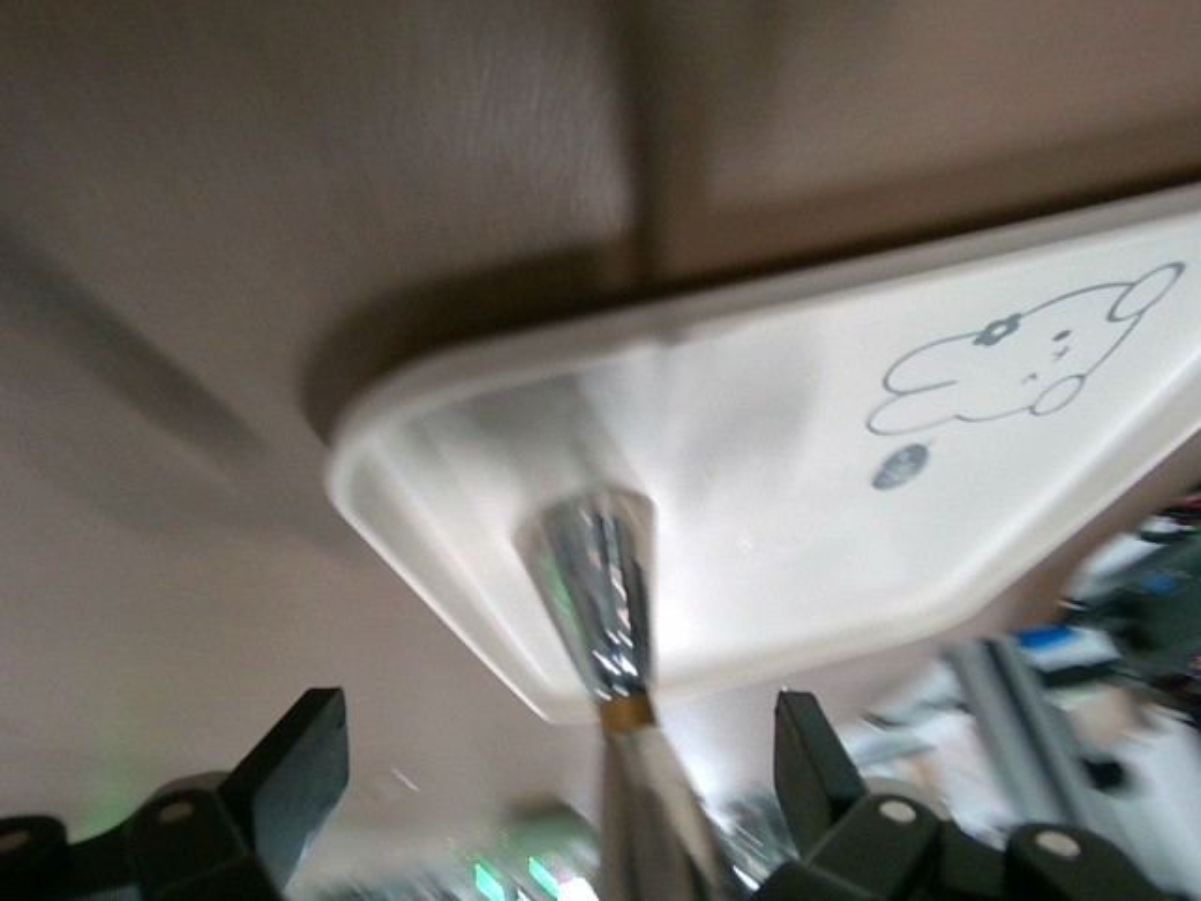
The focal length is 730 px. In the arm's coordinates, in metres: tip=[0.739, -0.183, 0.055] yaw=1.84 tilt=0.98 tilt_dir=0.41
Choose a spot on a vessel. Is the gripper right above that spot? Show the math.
Vessel: pixel (599, 601)
Where the gripper would land: (520, 521)
Error right in the image ≈ 0.015 m
Error up in the image ≈ -0.001 m
Image right, in the arm's axes = (cos(yaw), sin(yaw)) = (cos(1.84), sin(1.84)) = (-0.266, 0.964)
Image up, in the arm's axes = (-sin(yaw), cos(yaw)) = (-0.964, -0.266)
Move = error right * image right + error up * image up = 0.015 * (-0.266, 0.964) + (-0.001) * (-0.964, -0.266) = (-0.003, 0.015) m
Goal = tip + move = (0.739, -0.183) + (-0.003, 0.015) = (0.736, -0.168) m
Length of the move = sqrt((-0.003)^2 + 0.015^2) = 0.015 m
Lined up (within 0.02 m)? 0.015 < 0.02, so yes
